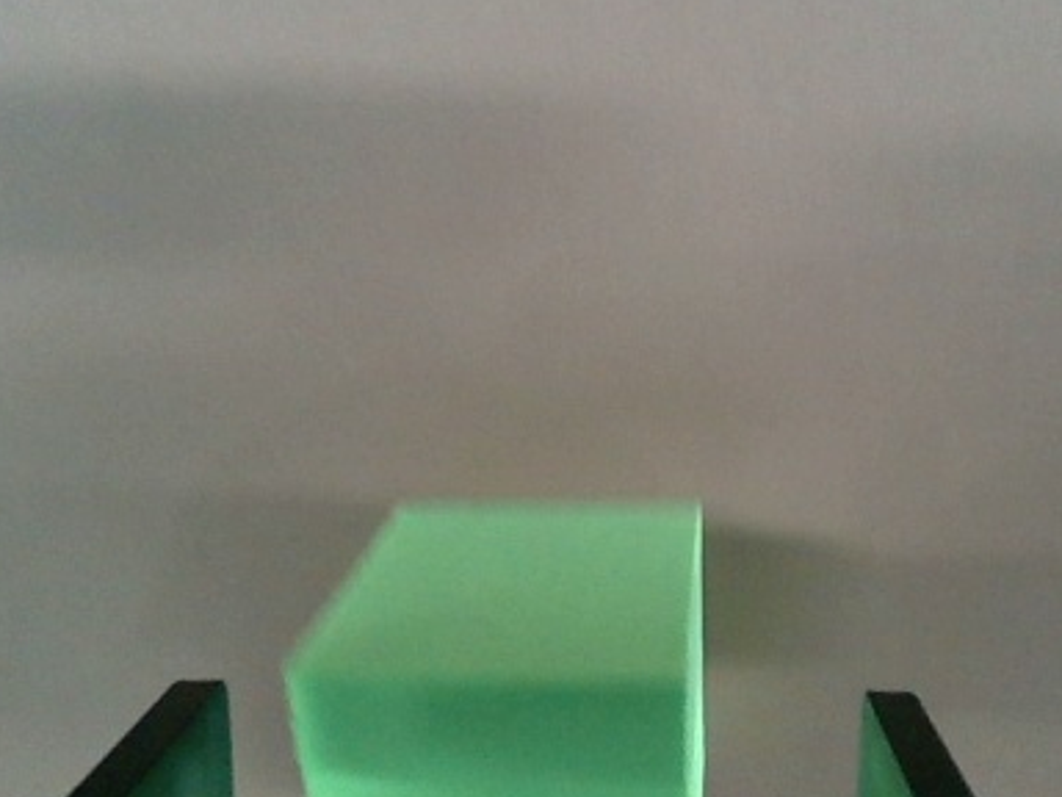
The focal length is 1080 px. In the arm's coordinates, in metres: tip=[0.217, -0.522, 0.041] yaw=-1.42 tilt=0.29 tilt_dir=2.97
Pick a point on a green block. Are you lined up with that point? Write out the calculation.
Green block: pixel (499, 684)
Spot straight below the gripper: (547, 743)
Offset right in the picture: about -0.003 m
Offset up in the picture: about 0.023 m
Picture right, in the arm's axes = (cos(yaw), sin(yaw)) = (cos(-1.42), sin(-1.42)) = (0.150, -0.989)
Picture up, in the arm's axes = (-sin(yaw), cos(yaw)) = (0.989, 0.150)
Move = offset right * picture right + offset up * picture up = -0.003 * (0.150, -0.989) + 0.023 * (0.989, 0.150) = (0.022, 0.006) m
Goal = tip + move = (0.217, -0.522) + (0.022, 0.006) = (0.239, -0.516) m
Length of the move = sqrt(0.022^2 + 0.006^2) = 0.023 m
Lined up (within 0.02 m)? 0.023 >= 0.02, so no
